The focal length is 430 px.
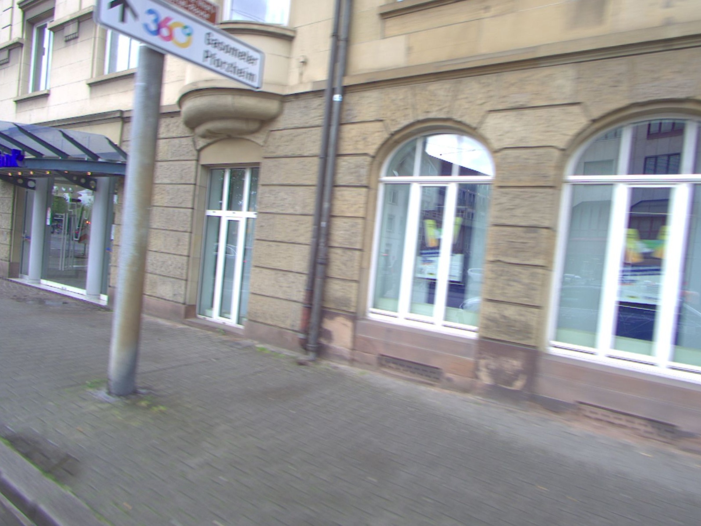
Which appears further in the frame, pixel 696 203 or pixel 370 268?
pixel 370 268

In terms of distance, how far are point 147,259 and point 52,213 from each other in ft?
28.1

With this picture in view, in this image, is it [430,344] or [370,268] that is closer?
[430,344]

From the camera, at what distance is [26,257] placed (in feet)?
38.5

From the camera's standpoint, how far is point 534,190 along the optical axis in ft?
14.1

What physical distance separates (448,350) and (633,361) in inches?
69.5

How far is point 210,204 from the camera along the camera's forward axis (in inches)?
298

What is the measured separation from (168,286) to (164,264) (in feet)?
1.28

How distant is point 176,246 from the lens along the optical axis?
7.52m

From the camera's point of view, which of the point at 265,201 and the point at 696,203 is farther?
the point at 265,201

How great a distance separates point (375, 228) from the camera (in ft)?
18.1

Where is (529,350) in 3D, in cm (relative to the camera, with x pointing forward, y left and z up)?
(417, -177, -83)

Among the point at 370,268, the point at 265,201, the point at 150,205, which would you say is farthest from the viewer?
the point at 265,201

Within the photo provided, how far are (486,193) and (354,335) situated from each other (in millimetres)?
2327

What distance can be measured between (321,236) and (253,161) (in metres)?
1.81

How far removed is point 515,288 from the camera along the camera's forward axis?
433 cm

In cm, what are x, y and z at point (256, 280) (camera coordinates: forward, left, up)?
(642, 138, -25)

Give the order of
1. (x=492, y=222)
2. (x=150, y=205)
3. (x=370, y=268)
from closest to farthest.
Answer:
(x=150, y=205) < (x=492, y=222) < (x=370, y=268)

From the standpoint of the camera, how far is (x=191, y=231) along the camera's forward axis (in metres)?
7.35

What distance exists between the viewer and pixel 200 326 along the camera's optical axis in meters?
7.07

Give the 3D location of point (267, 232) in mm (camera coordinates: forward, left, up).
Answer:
(6314, 1191, 422)

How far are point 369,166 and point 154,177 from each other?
2.50m

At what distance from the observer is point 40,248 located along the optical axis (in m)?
10.9
